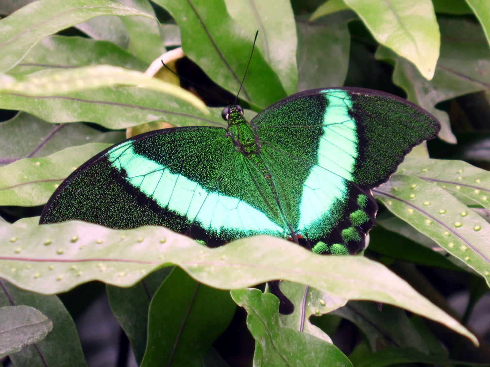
**Question:** Depth ordering question: the spot at [165, 144] in front of the spot at [475, 65] relative to the camera? Write 1 for yes and 0 for no.
**Answer:** 1

**Question:** Can you tell how far the green leaf at pixel [74, 55] is from the camera? Round it.
**Answer:** 5 inches

**Question:** The spot at [59, 285] or the spot at [324, 237]: which one is farther away from the camera?
**Answer:** the spot at [324, 237]

**Question:** Measure the spot at [475, 65] to the green leaf at pixel [74, 55], straight line. Round it.
**Answer:** 4 inches

